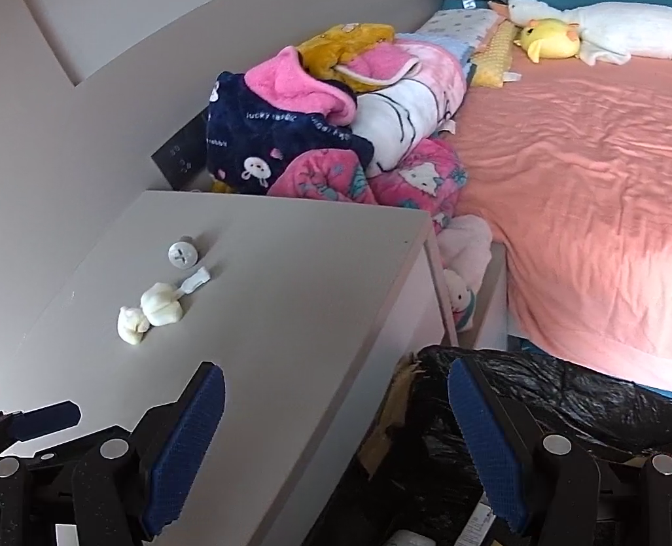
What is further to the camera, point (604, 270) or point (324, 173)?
point (604, 270)

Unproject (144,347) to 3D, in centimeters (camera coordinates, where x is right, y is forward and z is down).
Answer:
(-18.8, 35.9, 7.4)

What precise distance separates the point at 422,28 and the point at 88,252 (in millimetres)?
1302

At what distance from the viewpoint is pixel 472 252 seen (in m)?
0.652

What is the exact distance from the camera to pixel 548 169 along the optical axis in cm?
71.5

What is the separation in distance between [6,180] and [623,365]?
1181mm

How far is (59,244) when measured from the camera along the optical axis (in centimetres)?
50.6

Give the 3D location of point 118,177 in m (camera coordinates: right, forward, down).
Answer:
(-0.352, 0.571, -0.152)

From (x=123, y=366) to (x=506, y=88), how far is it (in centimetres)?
110.5

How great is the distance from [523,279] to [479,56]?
0.735 m

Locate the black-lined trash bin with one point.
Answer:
[566, 387]

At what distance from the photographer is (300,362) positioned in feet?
0.953

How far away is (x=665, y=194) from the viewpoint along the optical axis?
1.896ft

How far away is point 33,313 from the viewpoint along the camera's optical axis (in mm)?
482

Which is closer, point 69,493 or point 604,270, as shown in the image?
point 69,493

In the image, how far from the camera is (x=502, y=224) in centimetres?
68.9

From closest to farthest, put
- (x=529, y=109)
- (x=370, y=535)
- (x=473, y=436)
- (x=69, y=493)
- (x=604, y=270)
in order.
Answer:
(x=69, y=493) < (x=473, y=436) < (x=370, y=535) < (x=604, y=270) < (x=529, y=109)

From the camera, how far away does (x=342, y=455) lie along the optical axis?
293 millimetres
